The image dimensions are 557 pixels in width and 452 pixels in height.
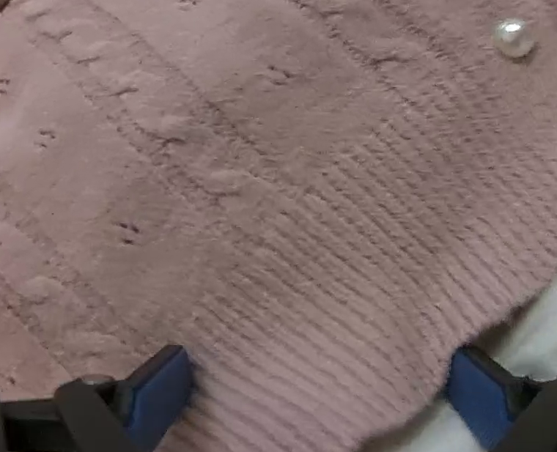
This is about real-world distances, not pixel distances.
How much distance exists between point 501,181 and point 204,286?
0.09 metres

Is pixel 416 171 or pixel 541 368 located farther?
pixel 416 171

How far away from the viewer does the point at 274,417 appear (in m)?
0.13

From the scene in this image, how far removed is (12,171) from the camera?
17.8 cm

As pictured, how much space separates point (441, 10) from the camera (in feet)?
0.52

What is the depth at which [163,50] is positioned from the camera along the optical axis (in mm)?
177

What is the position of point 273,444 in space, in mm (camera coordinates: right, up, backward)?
(-2, -54, -129)

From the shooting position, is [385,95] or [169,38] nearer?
[385,95]

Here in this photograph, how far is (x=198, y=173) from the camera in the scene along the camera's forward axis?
15.7 cm

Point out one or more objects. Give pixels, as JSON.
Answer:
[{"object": "dusty-pink cable-knit cardigan", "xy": [234, 123]}]

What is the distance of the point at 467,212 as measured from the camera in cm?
14.0

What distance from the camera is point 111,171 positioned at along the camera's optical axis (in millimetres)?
166

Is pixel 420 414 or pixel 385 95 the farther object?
pixel 385 95

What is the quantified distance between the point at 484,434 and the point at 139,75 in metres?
0.15

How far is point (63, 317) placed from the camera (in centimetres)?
15.2

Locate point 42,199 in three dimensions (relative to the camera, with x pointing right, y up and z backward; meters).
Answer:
(-0.079, 0.009, -0.171)

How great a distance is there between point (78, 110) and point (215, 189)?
0.07 metres

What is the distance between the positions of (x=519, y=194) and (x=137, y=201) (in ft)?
0.36
